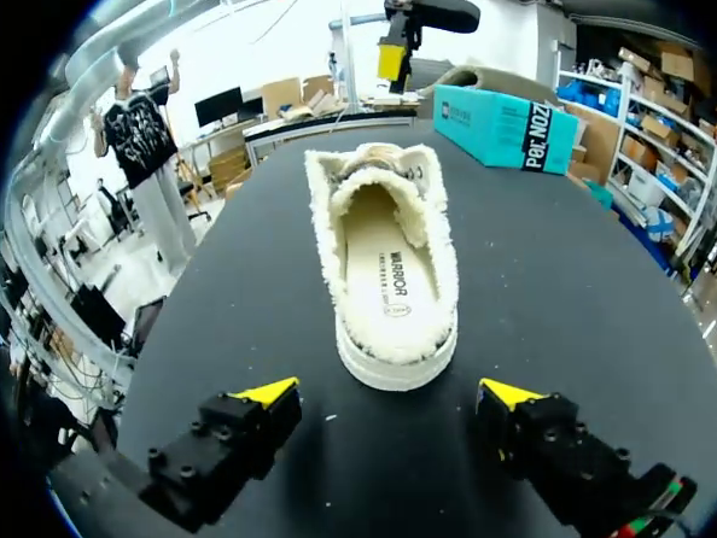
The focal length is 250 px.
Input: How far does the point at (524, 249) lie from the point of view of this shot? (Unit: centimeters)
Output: Around 22.7 cm.
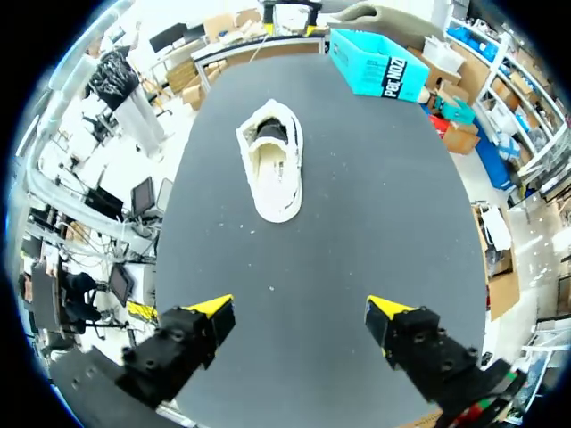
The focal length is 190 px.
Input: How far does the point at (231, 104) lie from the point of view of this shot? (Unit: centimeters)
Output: Around 43.5 cm.
